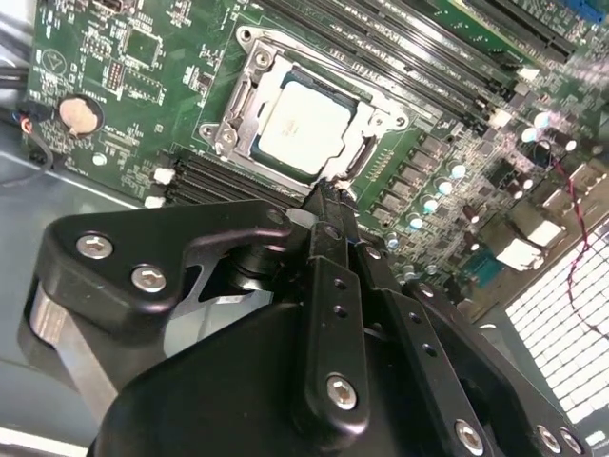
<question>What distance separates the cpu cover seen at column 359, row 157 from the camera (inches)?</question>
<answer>9</answer>
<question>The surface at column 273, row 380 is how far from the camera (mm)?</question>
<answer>67</answer>
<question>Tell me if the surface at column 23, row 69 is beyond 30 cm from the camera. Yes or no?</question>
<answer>no</answer>
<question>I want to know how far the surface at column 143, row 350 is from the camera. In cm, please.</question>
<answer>7</answer>
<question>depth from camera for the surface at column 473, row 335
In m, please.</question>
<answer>0.10</answer>
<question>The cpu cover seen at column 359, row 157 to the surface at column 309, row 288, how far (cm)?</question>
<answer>15</answer>
